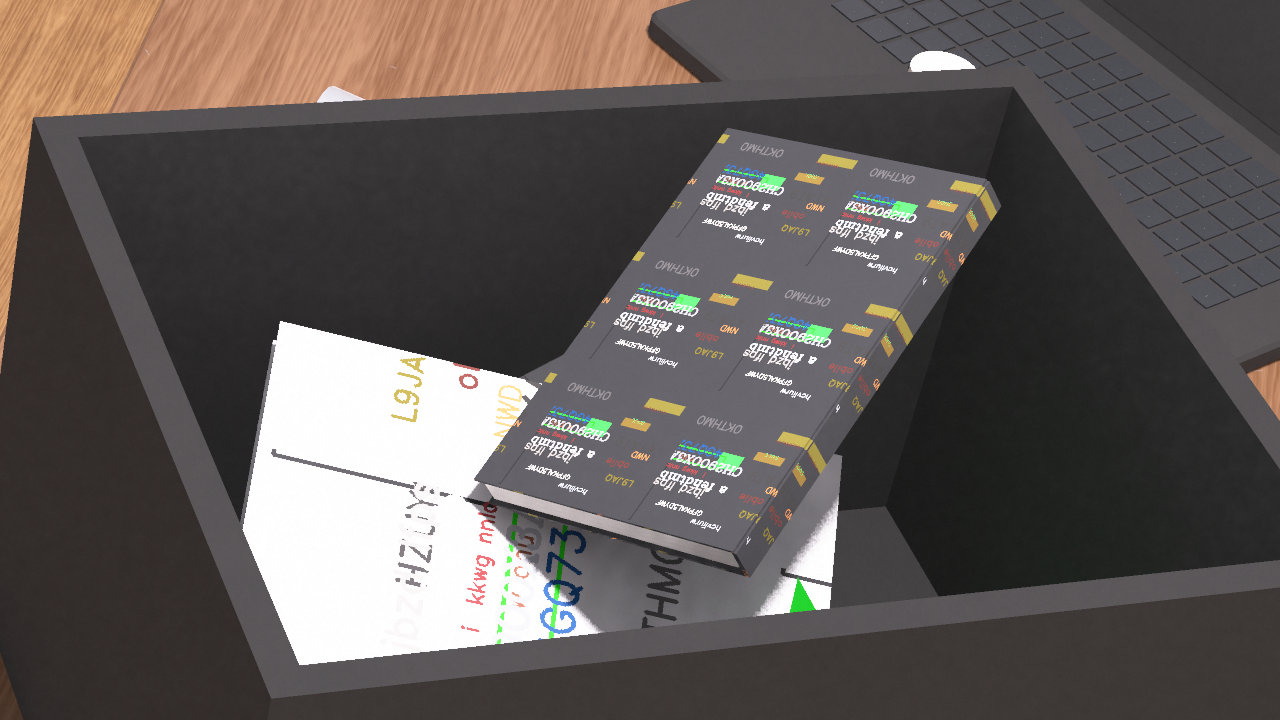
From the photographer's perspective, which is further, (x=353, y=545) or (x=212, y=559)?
(x=353, y=545)

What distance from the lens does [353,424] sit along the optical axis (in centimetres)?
147.7

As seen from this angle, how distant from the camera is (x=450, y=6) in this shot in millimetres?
1973

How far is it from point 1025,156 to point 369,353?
0.914 ft

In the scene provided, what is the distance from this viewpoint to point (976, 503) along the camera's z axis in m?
1.657

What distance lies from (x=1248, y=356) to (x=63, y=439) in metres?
0.624

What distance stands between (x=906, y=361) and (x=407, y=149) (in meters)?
0.267

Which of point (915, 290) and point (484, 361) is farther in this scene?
point (484, 361)

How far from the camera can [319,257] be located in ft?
5.031

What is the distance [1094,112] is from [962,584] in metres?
0.387

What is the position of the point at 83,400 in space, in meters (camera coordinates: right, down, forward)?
(-0.193, 0.014, 1.427)

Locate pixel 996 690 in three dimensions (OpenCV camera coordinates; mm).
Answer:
(119, 110, 1373)

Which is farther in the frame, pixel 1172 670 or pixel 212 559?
pixel 1172 670

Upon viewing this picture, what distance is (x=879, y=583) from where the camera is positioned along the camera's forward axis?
1.693 metres

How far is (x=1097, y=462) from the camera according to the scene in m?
1.562

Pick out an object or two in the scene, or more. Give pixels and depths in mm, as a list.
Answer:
- book (739,348): 1457 mm

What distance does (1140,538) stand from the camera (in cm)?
153.7

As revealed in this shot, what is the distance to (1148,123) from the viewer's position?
1988 mm
